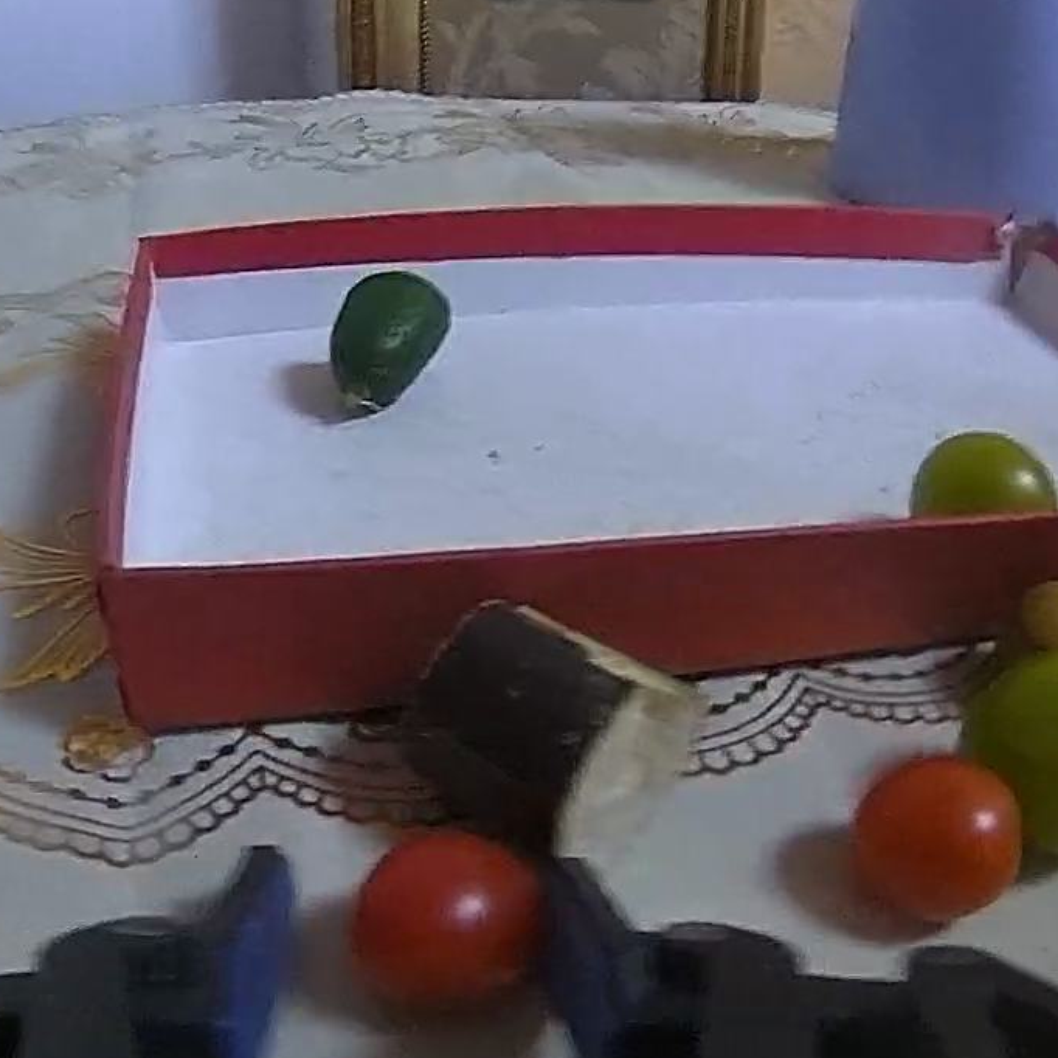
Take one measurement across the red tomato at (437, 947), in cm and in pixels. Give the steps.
True span: about 2.6 cm
Edges: (419, 1012), (471, 833)
Span in pixels = sqrt((471 - 419)^2 + (1012 - 833)^2) = 186 px
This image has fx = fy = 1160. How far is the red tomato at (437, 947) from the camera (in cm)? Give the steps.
Distance = focal length * true span / span in pixels = 1160 * 2.6 / 186 = 16.2 cm
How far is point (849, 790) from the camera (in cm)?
19.7
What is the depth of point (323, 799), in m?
0.20
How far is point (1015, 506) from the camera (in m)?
0.23
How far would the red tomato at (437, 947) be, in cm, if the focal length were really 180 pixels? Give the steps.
Distance = focal length * true span / span in pixels = 180 * 2.6 / 186 = 2.5 cm
